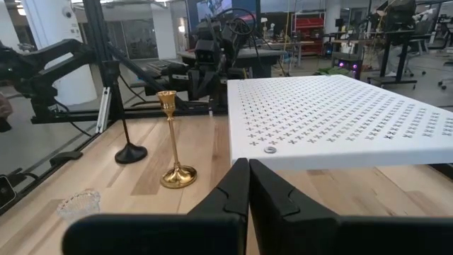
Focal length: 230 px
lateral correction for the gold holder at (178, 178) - Left
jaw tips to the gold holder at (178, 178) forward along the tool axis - 26.4 centimeters
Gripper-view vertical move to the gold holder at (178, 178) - Down
